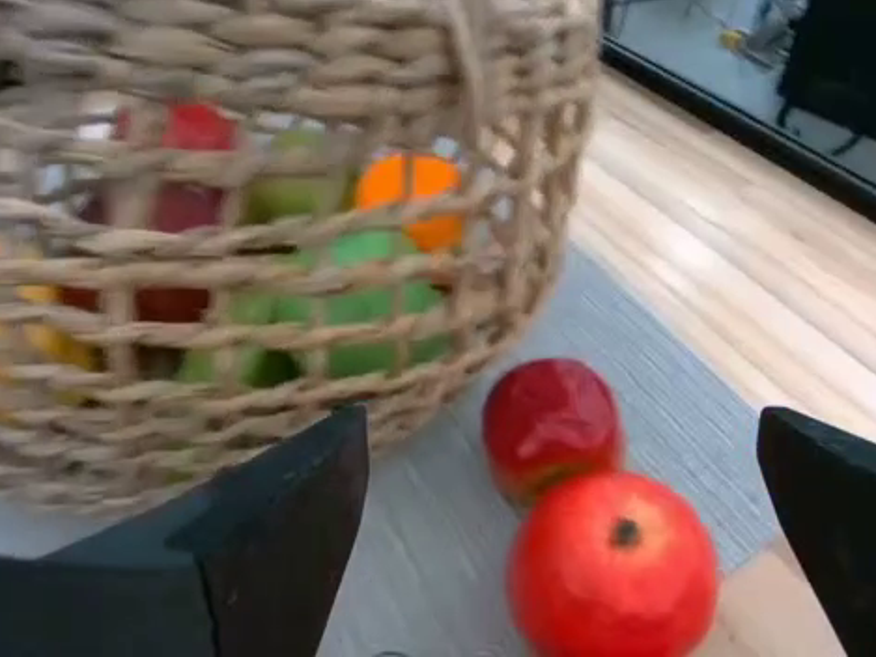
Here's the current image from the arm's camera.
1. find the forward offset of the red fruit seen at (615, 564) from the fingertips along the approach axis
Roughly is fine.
0.06 m from the fingertips.
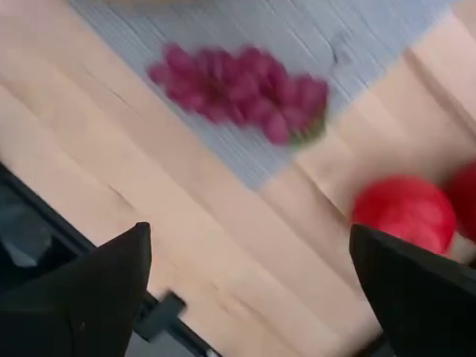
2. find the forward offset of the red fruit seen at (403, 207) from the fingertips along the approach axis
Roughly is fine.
0.13 m from the fingertips.
